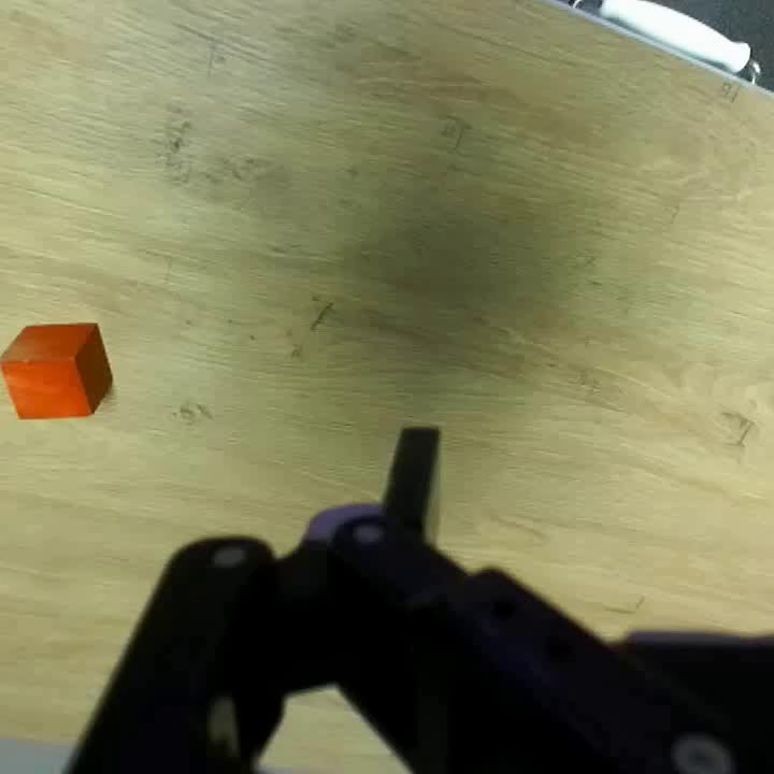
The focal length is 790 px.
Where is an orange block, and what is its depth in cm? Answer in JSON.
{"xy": [54, 361], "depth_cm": 41.5}
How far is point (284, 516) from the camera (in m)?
0.536
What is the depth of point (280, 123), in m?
0.400
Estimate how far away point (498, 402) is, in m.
0.508
